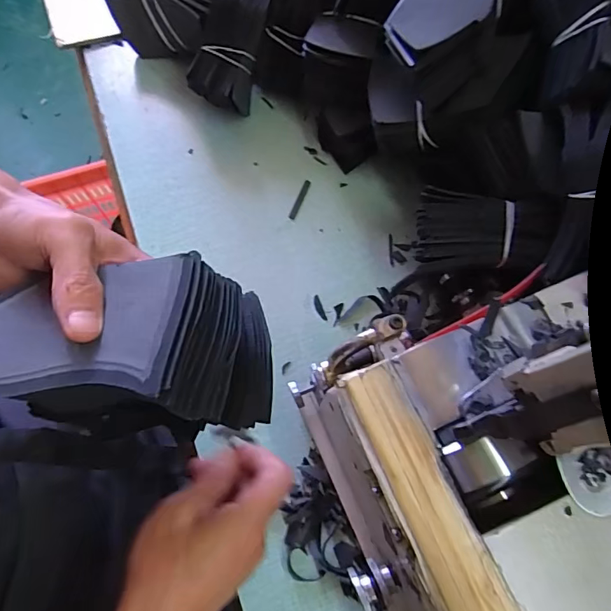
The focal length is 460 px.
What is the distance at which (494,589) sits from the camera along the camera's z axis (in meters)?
0.263

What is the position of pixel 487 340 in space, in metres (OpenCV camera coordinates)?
(0.128, 0.025, 0.322)

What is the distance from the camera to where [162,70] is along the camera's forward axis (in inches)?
22.95

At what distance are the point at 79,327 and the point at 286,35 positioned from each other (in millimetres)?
425

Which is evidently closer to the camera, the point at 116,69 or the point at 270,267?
the point at 270,267

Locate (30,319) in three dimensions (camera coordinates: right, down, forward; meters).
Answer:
(-0.146, 0.008, 0.242)

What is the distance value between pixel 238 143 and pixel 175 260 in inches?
14.34

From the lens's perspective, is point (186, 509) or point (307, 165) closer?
point (186, 509)

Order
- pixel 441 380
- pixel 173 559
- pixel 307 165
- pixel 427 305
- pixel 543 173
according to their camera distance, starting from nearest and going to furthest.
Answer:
1. pixel 173 559
2. pixel 441 380
3. pixel 543 173
4. pixel 427 305
5. pixel 307 165

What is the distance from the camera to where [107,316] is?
8.91 inches

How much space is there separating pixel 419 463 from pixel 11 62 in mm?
2085

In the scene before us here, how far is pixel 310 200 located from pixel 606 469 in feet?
1.226

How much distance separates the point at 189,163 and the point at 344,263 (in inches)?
8.65

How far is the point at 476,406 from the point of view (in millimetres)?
290

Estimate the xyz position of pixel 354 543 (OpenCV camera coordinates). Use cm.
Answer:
(4.3, 20.9, 40.0)

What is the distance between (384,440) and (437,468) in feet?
0.120

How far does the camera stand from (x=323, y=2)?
471 millimetres

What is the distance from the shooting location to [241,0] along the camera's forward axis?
1.593 ft

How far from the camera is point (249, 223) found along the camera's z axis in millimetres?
507

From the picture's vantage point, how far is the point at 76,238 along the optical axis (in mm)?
231

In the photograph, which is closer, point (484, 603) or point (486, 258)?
point (484, 603)

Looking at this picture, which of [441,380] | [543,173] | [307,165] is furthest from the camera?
[307,165]

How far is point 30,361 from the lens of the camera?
0.728ft
